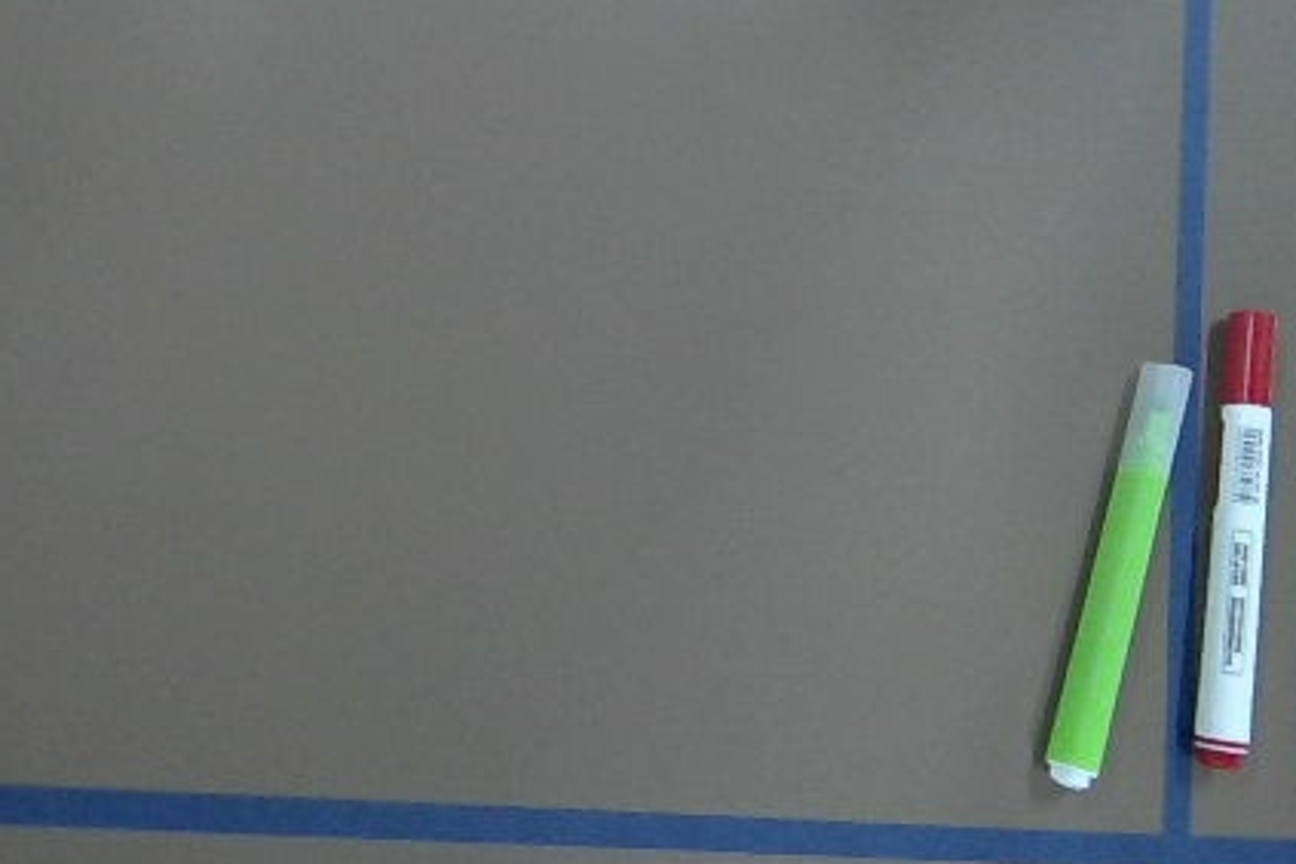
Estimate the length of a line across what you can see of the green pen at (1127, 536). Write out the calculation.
Actual size ≈ 13.3 cm
Edge pixels: (1067, 785), (1170, 365)
Size in pixels = sqrt((1170 - 1067)^2 + (785 - 365)^2) = 432 px
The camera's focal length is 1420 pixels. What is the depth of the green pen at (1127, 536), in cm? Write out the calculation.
Depth = focal length * actual size / size in pixels = 1420 * 13.3 / 432 = 43.7 cm
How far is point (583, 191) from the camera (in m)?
0.411
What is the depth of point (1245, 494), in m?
0.444
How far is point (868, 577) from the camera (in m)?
0.421
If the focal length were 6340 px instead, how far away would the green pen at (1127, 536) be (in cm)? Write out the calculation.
Depth = focal length * actual size / size in pixels = 6340 * 13.3 / 432 = 195.2 cm
